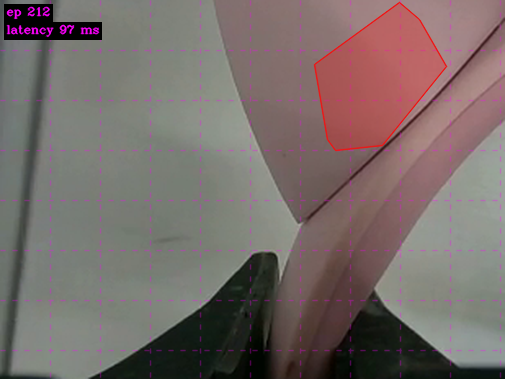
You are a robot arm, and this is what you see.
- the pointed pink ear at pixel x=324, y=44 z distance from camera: 8.7 cm
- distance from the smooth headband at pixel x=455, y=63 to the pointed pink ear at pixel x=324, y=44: 1.8 cm
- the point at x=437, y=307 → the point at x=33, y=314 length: 15.0 cm
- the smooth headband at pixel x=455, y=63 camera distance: 8.2 cm
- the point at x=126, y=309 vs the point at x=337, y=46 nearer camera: the point at x=337, y=46
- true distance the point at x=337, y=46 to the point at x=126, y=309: 17.7 cm
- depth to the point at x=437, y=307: 21.8 cm
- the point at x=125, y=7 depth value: 21.5 cm
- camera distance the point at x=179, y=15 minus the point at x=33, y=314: -3.8 cm
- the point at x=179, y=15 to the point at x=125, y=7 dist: 1.8 cm
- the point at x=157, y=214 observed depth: 23.0 cm
